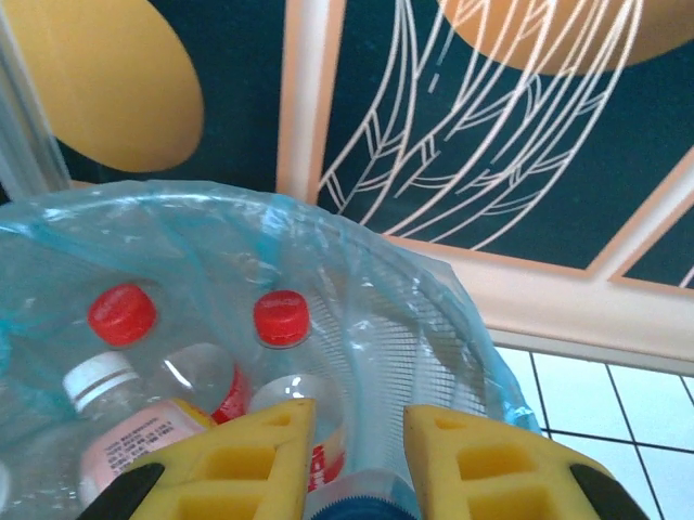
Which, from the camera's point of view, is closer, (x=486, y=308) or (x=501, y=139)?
(x=501, y=139)

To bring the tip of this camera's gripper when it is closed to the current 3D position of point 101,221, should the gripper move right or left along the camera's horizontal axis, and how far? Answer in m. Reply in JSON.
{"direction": "left", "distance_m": 0.118}

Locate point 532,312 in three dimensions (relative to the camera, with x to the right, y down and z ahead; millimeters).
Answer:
(237, 63, 539)

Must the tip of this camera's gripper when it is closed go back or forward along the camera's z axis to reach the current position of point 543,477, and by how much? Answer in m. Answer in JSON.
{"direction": "back", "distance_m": 0.034}

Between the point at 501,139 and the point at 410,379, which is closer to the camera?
the point at 410,379

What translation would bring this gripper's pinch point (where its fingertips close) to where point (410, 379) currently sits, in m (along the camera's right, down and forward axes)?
(0.031, 0.025, 0.121)

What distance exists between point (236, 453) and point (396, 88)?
0.330 m

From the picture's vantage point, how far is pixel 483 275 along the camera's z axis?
0.498 metres

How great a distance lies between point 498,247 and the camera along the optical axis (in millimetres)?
464

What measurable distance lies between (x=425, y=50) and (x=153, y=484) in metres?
0.337

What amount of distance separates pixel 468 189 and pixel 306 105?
0.562ft

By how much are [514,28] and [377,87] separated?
107mm

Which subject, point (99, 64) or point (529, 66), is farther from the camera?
point (99, 64)

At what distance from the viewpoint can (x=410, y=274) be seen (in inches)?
7.78

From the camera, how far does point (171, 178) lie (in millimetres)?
434

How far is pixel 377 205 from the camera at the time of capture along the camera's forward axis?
0.436m

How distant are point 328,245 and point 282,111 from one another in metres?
0.201

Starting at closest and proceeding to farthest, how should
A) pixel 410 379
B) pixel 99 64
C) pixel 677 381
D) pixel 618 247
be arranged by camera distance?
pixel 410 379, pixel 99 64, pixel 618 247, pixel 677 381

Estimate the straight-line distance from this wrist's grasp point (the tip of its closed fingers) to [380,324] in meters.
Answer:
0.125

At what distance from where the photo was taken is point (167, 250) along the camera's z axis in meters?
0.225

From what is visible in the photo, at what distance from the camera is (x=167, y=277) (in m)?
0.236

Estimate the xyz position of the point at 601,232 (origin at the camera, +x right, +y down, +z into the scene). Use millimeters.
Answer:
(262, -31, 435)

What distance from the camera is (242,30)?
323 millimetres

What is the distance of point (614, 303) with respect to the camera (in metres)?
0.514

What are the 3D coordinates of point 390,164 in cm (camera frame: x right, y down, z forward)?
(4.3, -9.1, 39.9)

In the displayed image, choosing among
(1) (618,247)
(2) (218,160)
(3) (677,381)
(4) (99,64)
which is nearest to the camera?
(4) (99,64)

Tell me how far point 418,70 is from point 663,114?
201 millimetres
